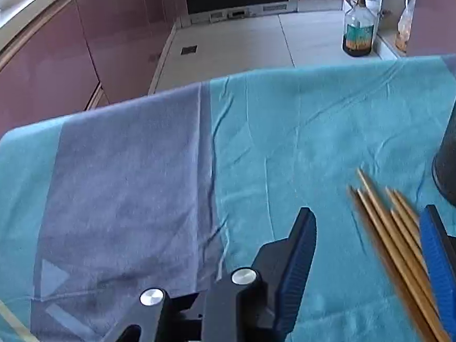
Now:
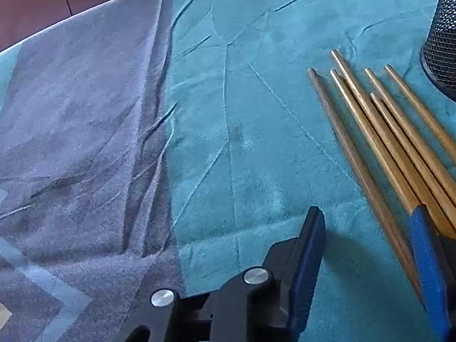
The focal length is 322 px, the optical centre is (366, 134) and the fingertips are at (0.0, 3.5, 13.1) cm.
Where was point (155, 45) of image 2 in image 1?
[200, 154]
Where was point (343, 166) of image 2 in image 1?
[370, 273]
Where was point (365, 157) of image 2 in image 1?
[387, 265]
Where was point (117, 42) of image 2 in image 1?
[163, 144]
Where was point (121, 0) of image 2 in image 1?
[159, 98]
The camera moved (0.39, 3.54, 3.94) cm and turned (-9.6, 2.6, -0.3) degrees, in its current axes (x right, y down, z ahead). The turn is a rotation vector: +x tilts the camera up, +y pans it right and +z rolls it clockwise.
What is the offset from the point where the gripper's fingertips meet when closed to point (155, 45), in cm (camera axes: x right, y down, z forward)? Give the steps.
Match in image 1: (200, 154)
Lens distortion: too large to triangulate
Depth ≈ 16.7 cm
Right of the camera ≈ -13.5 cm
Down from the camera ≈ -5.7 cm
Offset = (right, down, depth) - fingertips = (-13.5, -5.7, 16.7) - (0.0, 3.5, 13.1) = (-13.5, -9.2, 3.6) cm
Would closing now pinch that exact spot? no
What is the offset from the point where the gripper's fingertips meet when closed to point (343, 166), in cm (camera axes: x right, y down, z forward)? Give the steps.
Match in image 1: (370, 273)
Lens distortion: too large to triangulate
Depth ≈ 13.9 cm
Right of the camera = (x - centre x) × depth / focal length = (343 - 366) × 13.9 / 322 = -1.0 cm
Down from the camera = (y - centre y) × depth / focal length = (166 - 134) × 13.9 / 322 = 1.4 cm
Offset = (right, down, depth) - fingertips = (-1.0, 1.4, 13.9) - (0.0, 3.5, 13.1) = (-1.0, -2.1, 0.8) cm
Would closing now pinch that exact spot? maybe
